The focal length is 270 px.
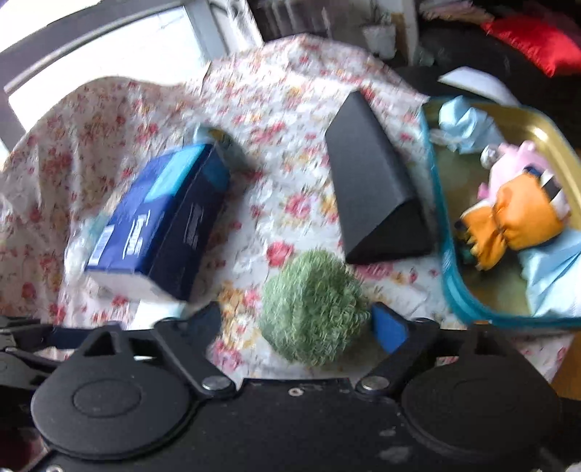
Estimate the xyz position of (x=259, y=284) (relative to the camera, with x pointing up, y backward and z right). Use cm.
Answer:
(-3.2, -19.5, -2.7)

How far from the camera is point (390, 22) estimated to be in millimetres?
767

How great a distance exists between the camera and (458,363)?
6.2cm

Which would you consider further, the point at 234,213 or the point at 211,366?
the point at 234,213

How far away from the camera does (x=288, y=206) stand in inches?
9.32

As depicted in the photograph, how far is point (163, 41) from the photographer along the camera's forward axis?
1.033 meters

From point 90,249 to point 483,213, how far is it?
0.335 meters

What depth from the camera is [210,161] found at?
241 millimetres

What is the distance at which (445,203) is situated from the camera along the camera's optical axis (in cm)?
17.3

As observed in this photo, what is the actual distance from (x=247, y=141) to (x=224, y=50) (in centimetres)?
114.9

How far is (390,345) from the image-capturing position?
0.354 feet

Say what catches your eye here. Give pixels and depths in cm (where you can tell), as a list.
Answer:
- fuzzy green ball (312, 305): 12.3 cm
- window (109, 55)

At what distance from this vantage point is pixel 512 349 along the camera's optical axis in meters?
0.066

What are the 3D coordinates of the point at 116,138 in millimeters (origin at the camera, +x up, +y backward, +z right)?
(180, -377, -317)

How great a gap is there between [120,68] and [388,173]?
181.5 centimetres

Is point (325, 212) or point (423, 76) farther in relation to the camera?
point (423, 76)

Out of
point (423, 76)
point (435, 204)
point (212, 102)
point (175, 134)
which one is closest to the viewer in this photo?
point (435, 204)

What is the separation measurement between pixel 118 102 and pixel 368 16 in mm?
939
